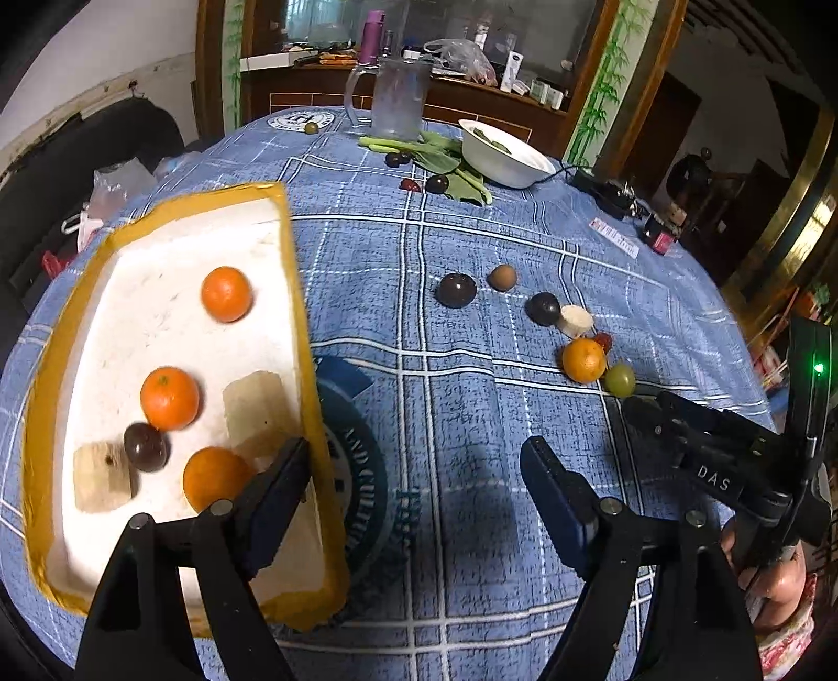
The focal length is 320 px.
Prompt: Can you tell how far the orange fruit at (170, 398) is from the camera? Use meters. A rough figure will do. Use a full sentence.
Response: Seen from the camera, the orange fruit at (170, 398) lies at a depth of 0.13m.

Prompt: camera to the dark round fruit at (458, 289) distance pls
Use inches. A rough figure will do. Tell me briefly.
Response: The dark round fruit at (458, 289) sits 9in from the camera.

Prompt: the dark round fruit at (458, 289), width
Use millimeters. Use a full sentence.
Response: From the image, the width of the dark round fruit at (458, 289) is estimated at 26mm.

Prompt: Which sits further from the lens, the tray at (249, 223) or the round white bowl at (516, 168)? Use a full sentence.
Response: Comparing the tray at (249, 223) and the round white bowl at (516, 168), the more distant object is the round white bowl.

